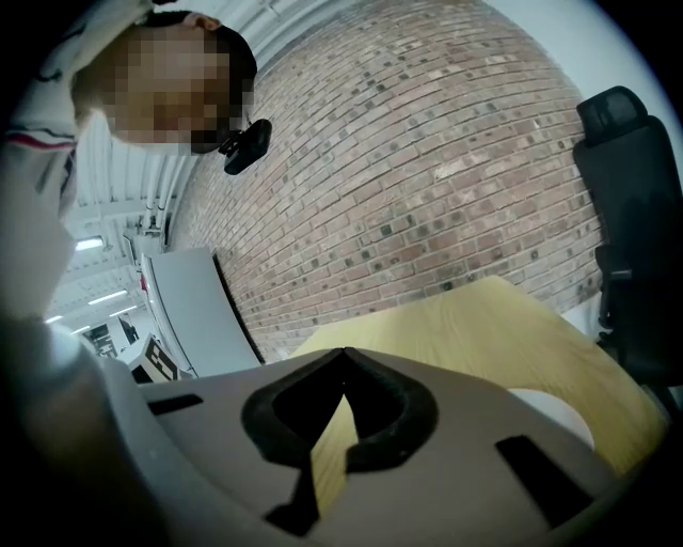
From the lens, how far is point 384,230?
0.62m

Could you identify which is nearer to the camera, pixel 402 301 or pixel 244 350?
pixel 402 301

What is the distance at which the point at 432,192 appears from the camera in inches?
20.28

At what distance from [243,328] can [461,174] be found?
180.7 cm

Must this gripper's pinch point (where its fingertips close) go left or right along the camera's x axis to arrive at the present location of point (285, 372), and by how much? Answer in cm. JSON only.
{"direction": "left", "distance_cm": 2.3}

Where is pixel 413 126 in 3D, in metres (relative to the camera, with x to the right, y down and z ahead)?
(0.270, -0.553, 0.469)

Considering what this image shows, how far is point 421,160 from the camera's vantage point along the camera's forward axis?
0.50 metres

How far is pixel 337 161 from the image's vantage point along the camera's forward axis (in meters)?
0.63

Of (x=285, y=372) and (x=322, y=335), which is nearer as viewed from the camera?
(x=285, y=372)

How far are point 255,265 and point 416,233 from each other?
0.97 metres

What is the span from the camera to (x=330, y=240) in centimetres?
73.1

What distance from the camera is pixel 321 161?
65.3 cm

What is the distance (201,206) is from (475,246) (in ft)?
6.83

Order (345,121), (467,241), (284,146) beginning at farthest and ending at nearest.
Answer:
1. (284,146)
2. (345,121)
3. (467,241)

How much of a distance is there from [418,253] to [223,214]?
136.4 centimetres

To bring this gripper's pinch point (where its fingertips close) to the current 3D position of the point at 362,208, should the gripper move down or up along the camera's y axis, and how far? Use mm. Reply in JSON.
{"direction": "up", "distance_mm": 305}

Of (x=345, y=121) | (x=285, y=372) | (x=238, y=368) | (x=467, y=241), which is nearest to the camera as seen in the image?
(x=285, y=372)

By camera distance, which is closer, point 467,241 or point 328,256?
point 467,241

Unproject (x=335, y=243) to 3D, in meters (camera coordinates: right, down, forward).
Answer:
(-0.036, -0.122, 0.723)

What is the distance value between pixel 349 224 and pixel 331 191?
0.566ft

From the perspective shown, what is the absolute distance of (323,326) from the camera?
600mm

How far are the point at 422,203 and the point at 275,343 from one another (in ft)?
4.22

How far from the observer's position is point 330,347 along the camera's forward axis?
1.338 feet

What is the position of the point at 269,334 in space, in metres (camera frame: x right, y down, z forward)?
(-0.570, 0.500, 1.126)

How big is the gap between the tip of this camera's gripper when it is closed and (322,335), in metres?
0.44

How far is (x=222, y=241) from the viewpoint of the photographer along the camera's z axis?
1130mm

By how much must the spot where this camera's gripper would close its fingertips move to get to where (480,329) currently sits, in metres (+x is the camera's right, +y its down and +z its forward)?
(0.237, 0.047, 0.106)
